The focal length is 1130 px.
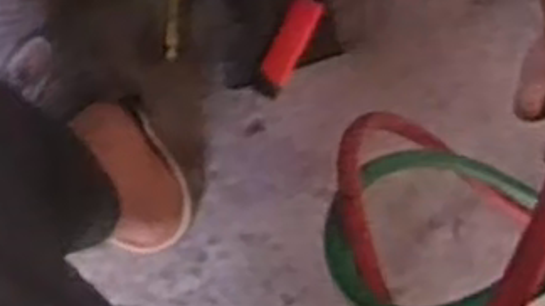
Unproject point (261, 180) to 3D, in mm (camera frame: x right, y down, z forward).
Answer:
(-9, 22, 880)

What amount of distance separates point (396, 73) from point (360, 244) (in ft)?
1.076

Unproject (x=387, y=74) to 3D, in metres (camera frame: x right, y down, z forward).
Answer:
(0.088, -0.060, 0.864)

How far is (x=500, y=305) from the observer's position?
39.4cm

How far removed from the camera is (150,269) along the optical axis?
907mm

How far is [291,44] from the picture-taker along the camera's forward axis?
825 mm

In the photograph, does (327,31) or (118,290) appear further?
(118,290)

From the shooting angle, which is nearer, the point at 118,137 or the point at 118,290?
the point at 118,137

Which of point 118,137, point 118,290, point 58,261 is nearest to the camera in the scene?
point 58,261

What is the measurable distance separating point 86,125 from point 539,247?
48.4 cm

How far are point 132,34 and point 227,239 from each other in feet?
0.581

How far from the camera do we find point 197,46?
0.873 metres

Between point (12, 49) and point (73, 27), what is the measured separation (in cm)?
7.7

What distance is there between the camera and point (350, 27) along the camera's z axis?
2.832 ft

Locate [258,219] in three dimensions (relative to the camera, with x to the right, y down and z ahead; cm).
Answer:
(-1.1, 5.2, 88.1)

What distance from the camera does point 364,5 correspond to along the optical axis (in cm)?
85.4

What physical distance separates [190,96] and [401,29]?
0.166 m

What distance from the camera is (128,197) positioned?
2.679ft

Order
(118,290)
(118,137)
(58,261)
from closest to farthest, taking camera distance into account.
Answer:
(58,261)
(118,137)
(118,290)

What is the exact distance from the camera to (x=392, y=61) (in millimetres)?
861

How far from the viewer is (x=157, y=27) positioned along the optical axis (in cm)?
86.7

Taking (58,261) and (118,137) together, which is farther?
(118,137)

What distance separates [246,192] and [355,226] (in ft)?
1.022
